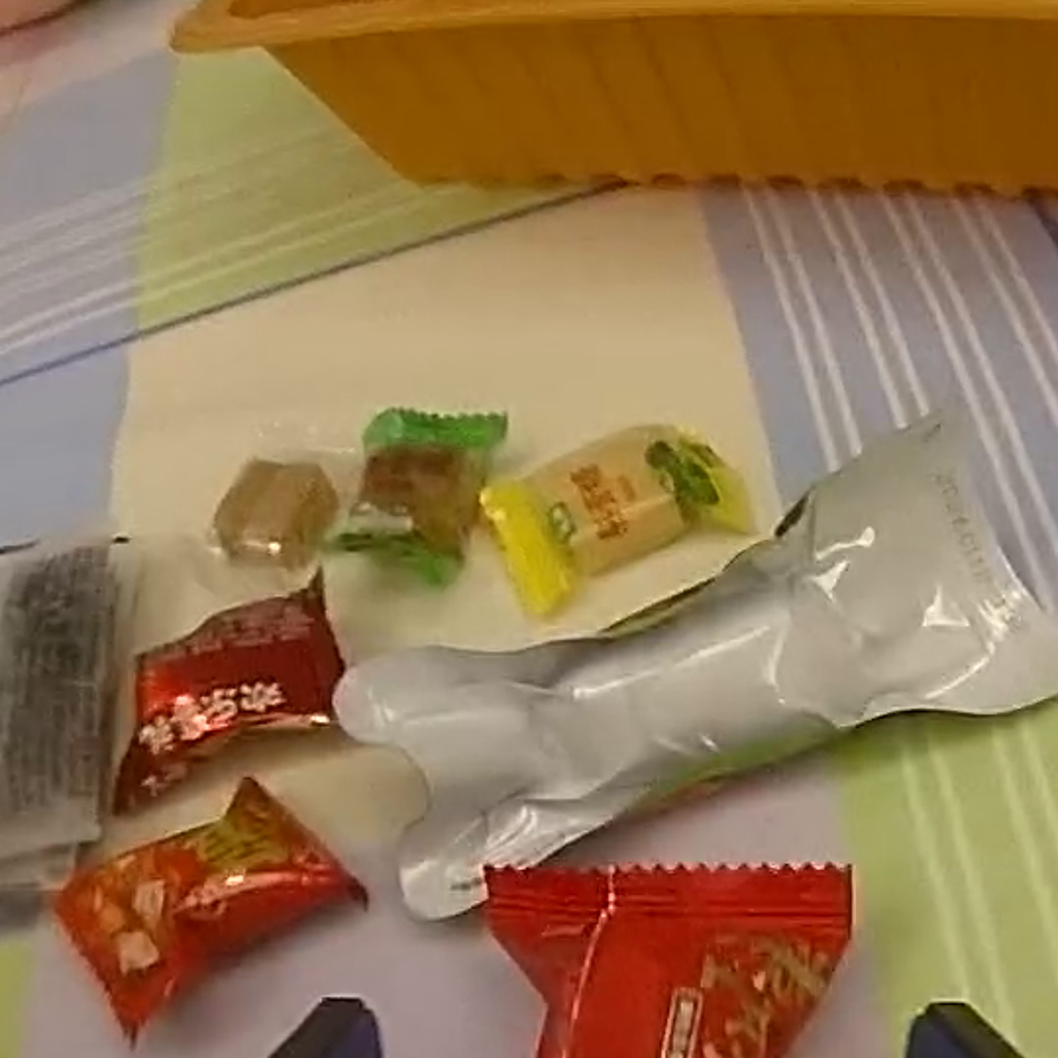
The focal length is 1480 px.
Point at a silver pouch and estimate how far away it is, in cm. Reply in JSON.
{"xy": [701, 697], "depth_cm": 22.5}
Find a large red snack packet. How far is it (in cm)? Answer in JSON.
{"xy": [670, 1009], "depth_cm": 18.4}
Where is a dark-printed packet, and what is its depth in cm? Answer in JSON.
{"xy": [22, 697], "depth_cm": 26.1}
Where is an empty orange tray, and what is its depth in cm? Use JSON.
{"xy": [841, 101], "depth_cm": 28.9}
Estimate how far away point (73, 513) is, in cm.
32.3
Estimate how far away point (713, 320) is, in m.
0.309
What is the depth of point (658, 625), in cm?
22.8
